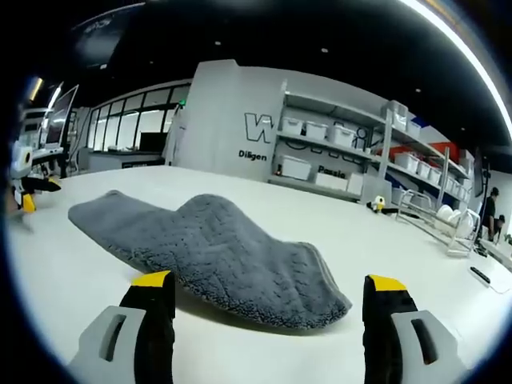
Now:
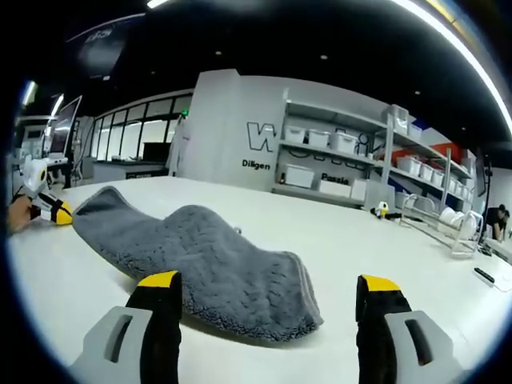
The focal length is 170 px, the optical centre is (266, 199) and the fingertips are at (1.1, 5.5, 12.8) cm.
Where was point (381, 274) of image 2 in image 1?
[386, 273]
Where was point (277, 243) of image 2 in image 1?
[283, 234]
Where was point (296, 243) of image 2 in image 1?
[299, 234]
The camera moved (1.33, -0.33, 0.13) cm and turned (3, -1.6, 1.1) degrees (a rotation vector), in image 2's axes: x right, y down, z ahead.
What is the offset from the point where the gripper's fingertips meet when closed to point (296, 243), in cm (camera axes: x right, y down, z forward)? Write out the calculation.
In image 1: (299, 234)
Lens distortion: small
Without the rotation = (299, 234) rotated by (-3, 1.6, -1.1) degrees = (305, 243)
Parallax in x = 305 - 296 = 9 px, too small to triangulate
Depth ≈ 36.4 cm
Right of the camera ≈ 6.7 cm
Down from the camera ≈ 9.7 cm
From the fingertips = (right, down, depth) - fingertips = (6.7, 9.7, 36.4) - (1.1, 5.5, 12.8) = (5.6, 4.2, 23.6) cm
Between the fingers? no
